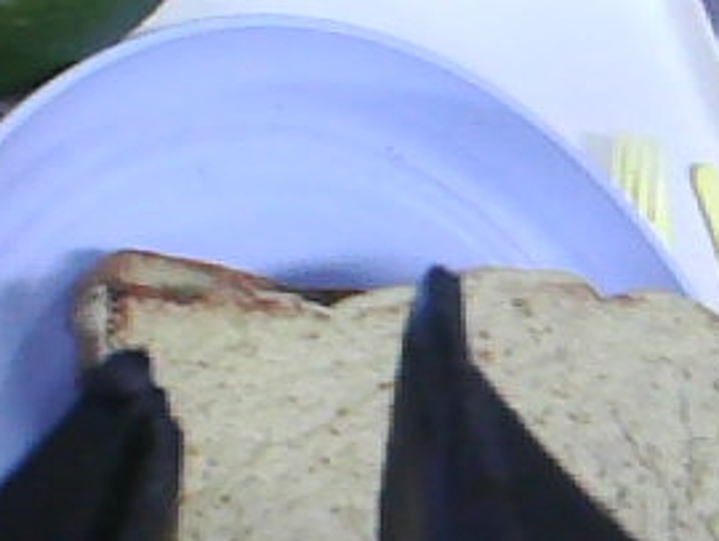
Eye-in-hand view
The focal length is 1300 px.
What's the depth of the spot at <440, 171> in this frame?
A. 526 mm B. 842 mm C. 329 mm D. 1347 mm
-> C
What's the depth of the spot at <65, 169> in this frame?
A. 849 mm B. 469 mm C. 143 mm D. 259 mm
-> D
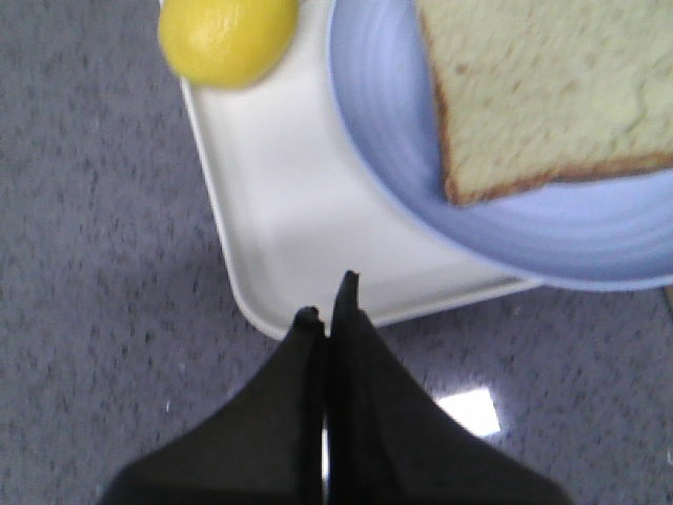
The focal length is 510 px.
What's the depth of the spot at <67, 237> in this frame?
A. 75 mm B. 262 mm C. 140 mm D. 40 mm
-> B
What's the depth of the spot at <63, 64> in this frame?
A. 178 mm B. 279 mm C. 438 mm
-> B
